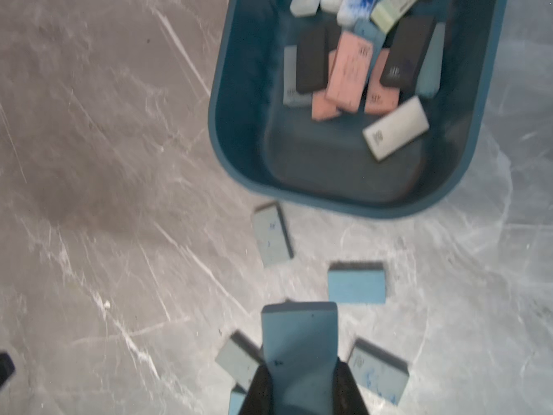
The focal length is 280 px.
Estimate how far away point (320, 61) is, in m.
0.210
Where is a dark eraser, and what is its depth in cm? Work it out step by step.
Pixel: (414, 31)
Edge pixels: (391, 45), (424, 56)
Span in pixels = sqrt((424 - 391)^2 + (56 - 45)^2) = 35 px
Physical span ≈ 2.5 cm
Distance = focal length * physical span / span in pixels = 280 * 2.5 / 35 = 20.0 cm
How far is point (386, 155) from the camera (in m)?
0.214
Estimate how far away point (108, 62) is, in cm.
28.2
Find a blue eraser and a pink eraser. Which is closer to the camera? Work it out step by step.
Blue eraser: pixel (353, 285), depth ≈ 21.8 cm
Pink eraser: pixel (353, 53), depth ≈ 19.1 cm
Depths: 19.1 < 21.8
Answer: pink eraser
